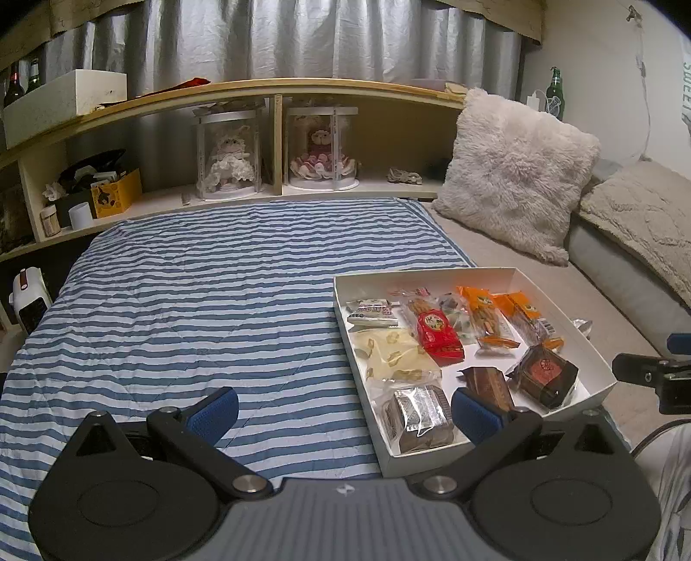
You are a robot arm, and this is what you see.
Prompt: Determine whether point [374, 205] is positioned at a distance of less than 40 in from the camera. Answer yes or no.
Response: Yes.

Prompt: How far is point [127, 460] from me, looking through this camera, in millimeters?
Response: 59 mm.

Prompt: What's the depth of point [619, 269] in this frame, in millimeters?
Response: 534 mm.

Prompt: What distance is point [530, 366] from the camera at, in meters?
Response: 0.350 m.

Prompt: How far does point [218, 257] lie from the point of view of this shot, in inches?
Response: 20.6 in.

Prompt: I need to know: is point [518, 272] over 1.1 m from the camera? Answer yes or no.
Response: No.

